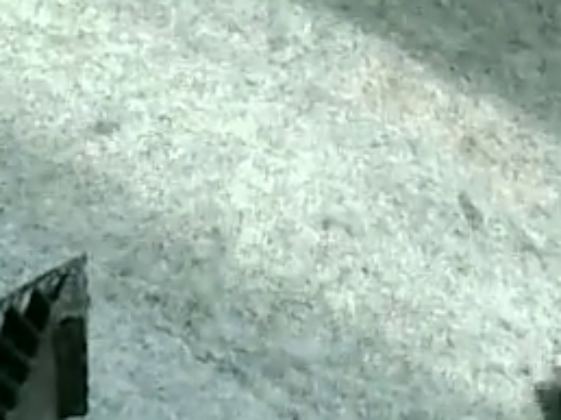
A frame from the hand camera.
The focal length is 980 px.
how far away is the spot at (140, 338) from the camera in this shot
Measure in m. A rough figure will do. 0.22 metres
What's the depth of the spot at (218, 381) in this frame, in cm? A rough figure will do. 22 centimetres
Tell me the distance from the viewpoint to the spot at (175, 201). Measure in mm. 239 millimetres
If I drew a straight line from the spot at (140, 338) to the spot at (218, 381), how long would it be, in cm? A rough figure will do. 2 centimetres
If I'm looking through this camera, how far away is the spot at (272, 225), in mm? 245 millimetres
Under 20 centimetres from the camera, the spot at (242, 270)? no
